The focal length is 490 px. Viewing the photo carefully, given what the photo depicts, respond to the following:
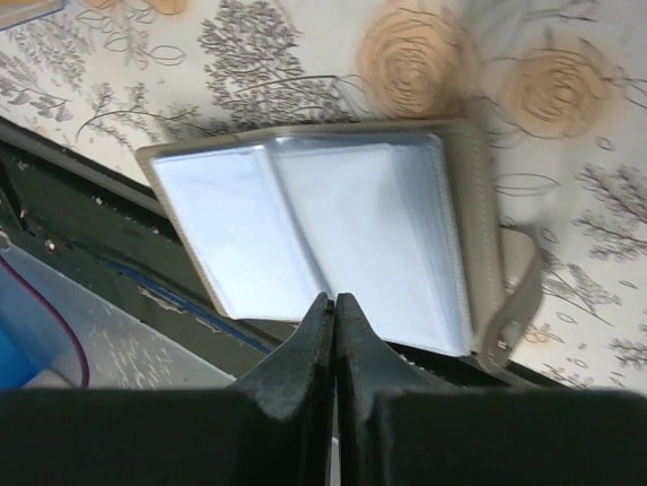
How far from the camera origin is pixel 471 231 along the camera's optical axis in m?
0.172

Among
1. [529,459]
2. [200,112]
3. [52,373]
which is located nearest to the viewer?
[529,459]

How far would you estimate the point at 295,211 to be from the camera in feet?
0.651

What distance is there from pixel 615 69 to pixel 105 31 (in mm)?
202

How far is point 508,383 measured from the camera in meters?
0.219

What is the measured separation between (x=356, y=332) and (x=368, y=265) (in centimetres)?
8.8

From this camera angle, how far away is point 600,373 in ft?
0.602

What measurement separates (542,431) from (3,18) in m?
0.263

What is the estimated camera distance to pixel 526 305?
15.5 cm

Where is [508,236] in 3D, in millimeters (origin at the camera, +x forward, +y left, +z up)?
(169, -65, 2)

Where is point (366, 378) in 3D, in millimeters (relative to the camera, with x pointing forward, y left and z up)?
(81, -7, -23)

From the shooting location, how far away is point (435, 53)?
0.474 feet

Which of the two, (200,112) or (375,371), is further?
(200,112)

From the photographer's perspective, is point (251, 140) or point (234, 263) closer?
point (251, 140)

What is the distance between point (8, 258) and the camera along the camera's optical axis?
1.619 feet

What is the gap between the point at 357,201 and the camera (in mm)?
176

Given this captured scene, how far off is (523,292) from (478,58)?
0.073m

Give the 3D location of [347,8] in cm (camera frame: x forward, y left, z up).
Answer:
(15.1, -0.7, 7.3)

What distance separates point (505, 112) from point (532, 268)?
0.052 meters

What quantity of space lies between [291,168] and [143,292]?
0.699ft

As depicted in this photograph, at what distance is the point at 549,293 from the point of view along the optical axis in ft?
0.571

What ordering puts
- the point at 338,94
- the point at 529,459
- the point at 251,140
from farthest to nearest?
the point at 251,140 > the point at 338,94 > the point at 529,459

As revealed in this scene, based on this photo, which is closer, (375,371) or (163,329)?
(375,371)
